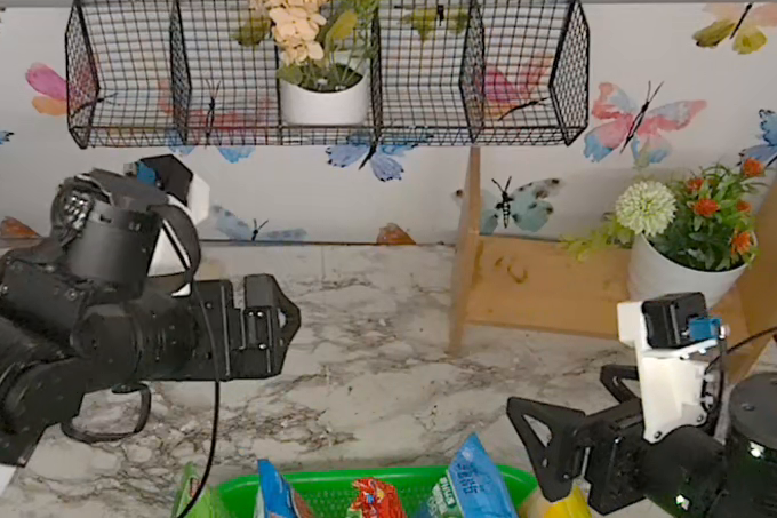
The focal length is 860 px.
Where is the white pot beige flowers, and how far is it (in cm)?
(323, 70), 91.4 cm
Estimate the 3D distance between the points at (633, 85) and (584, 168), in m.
0.124
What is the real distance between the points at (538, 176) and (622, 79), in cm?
16.2
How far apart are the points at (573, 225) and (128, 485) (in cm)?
68.2
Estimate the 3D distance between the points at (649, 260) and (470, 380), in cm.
25.9
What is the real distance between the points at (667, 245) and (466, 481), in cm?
41.3
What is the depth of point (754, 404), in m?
0.468
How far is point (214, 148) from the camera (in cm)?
113.1
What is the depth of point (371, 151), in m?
1.149
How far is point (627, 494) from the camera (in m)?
0.575
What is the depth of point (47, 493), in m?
0.981
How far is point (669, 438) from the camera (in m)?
0.553
